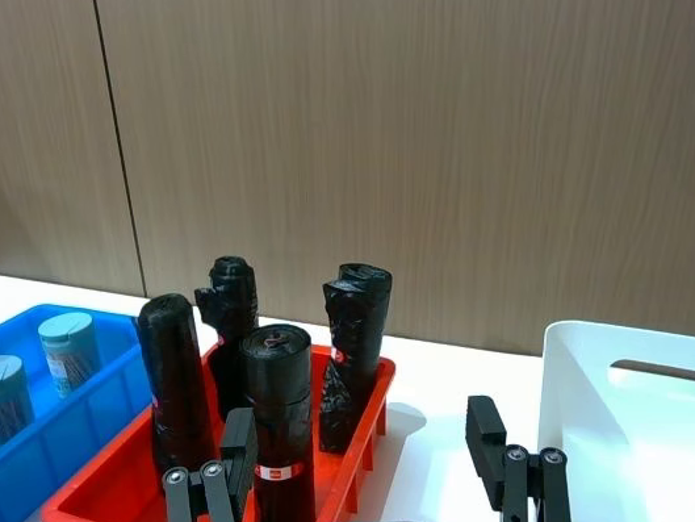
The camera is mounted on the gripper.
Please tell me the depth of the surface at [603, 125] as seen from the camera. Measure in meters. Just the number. 0.498
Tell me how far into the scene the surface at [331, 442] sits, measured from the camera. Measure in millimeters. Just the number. 455
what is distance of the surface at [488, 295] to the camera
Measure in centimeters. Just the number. 60.2
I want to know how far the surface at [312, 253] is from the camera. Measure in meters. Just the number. 0.655
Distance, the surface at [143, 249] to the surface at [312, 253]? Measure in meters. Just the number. 0.258
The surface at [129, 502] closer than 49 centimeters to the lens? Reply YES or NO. YES
